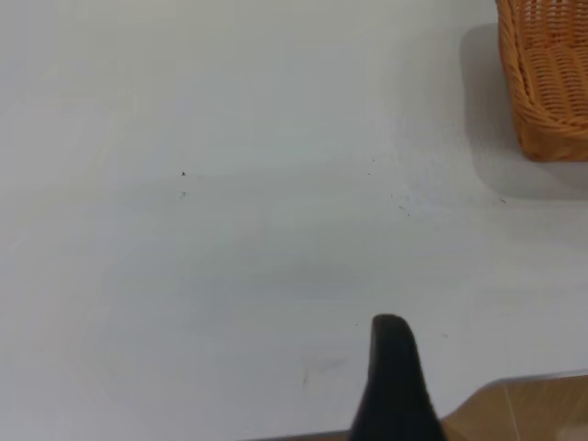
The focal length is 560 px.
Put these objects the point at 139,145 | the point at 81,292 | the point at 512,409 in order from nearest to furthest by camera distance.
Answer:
the point at 512,409, the point at 81,292, the point at 139,145

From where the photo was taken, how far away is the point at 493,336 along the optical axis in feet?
1.394

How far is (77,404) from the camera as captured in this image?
412 millimetres

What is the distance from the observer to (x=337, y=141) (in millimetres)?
510

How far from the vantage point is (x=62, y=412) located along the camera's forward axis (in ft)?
1.343

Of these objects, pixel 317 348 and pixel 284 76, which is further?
pixel 284 76

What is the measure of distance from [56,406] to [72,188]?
0.607 feet

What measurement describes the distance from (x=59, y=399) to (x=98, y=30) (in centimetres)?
36.6

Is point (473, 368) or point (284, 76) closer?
point (473, 368)

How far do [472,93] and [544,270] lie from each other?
7.20 inches

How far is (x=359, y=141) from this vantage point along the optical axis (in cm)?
51.0

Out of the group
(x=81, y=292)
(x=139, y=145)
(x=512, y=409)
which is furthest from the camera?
(x=139, y=145)

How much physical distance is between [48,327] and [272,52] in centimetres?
32.5

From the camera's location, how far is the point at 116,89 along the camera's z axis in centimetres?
54.4

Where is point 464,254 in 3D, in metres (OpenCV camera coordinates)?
(0.132, 0.022, 0.456)

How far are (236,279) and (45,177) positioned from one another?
20.0 cm

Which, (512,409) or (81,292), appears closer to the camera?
(512,409)

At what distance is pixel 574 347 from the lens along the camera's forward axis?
0.419 m

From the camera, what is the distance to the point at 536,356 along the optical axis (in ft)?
1.368

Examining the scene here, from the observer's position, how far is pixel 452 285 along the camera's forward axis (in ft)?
1.458

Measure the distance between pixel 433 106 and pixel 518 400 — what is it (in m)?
0.266

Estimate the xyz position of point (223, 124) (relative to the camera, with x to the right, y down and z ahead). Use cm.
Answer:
(-7.1, -9.5, 52.2)

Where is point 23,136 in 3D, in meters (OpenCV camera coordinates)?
(-0.254, -0.084, 0.522)
